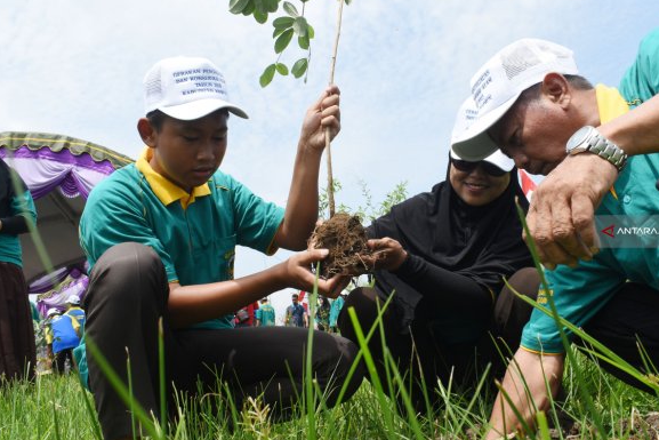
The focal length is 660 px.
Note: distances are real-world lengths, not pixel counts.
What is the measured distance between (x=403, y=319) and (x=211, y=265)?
70 centimetres

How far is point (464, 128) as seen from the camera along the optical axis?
2.39 m

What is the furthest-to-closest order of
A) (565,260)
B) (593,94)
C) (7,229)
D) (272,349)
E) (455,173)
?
(7,229), (455,173), (272,349), (593,94), (565,260)

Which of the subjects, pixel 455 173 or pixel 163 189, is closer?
pixel 163 189

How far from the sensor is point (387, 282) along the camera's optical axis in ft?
8.28

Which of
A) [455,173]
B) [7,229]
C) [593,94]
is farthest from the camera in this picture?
[7,229]

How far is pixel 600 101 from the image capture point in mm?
1698

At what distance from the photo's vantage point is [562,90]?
1694mm

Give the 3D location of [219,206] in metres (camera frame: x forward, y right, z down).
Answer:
(2.25, -0.37, -0.05)

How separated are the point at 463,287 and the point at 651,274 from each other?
0.73m

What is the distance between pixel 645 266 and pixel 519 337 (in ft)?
2.14

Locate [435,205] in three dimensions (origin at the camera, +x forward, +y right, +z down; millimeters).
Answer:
(2826, 459, -64)

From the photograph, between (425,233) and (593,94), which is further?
(425,233)

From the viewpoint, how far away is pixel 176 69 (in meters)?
2.15

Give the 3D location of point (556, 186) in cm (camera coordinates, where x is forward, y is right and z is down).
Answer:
(116, 41, -6)

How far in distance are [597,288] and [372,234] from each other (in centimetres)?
112

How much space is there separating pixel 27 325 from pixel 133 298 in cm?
312

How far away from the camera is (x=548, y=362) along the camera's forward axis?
176 cm

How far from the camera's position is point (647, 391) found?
1.74 metres

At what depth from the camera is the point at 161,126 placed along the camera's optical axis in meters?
2.09

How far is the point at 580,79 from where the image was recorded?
1.76m

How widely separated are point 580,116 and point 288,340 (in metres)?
1.09

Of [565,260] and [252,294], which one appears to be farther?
[252,294]
